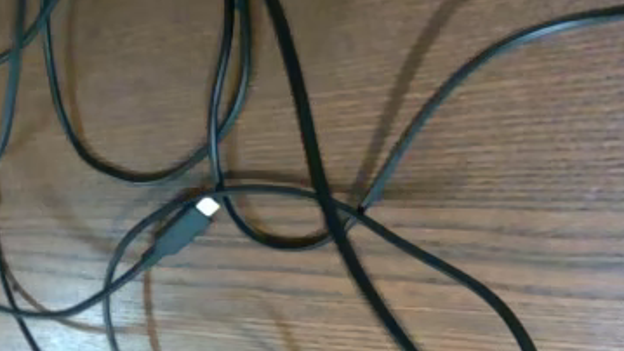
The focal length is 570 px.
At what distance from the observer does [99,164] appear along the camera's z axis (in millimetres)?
244

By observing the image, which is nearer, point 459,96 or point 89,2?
point 459,96

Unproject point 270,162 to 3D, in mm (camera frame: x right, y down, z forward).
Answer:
(-16, -5, 216)

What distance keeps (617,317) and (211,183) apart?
0.15 m

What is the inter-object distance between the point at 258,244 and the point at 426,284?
2.59 inches

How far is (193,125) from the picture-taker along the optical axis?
0.22m

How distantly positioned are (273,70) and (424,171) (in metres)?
0.06

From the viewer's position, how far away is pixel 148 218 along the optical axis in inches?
9.54

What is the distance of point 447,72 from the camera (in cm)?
18.9

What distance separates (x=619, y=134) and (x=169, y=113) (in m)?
0.15

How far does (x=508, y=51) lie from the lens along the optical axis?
18.2 cm

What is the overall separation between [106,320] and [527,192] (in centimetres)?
19.8

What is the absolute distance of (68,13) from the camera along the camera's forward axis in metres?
0.23

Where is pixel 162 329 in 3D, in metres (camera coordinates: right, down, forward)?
(-0.071, 0.073, 0.256)

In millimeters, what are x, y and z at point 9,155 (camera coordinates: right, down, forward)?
(-151, -11, 262)

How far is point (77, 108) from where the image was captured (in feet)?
0.79

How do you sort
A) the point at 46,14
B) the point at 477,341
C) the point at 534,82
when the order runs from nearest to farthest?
the point at 534,82
the point at 477,341
the point at 46,14

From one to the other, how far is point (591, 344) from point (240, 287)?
0.13 meters

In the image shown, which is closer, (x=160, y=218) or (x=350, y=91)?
(x=350, y=91)

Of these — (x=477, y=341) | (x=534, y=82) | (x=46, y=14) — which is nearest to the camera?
(x=534, y=82)

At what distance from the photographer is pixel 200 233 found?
0.23 m

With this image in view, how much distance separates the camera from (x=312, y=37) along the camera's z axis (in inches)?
7.86

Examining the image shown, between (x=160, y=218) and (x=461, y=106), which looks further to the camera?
(x=160, y=218)
